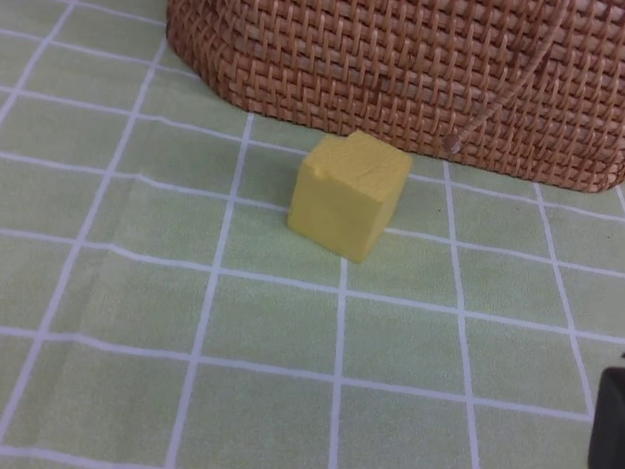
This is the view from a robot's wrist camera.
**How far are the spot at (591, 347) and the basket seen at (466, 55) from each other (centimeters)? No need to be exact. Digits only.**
13

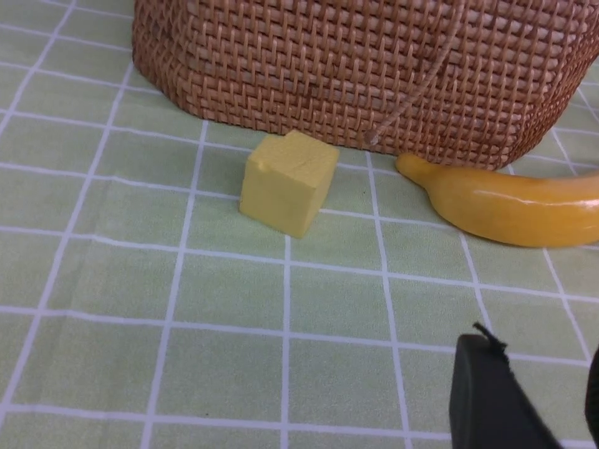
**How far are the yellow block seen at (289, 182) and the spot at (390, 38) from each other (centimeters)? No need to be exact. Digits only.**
9

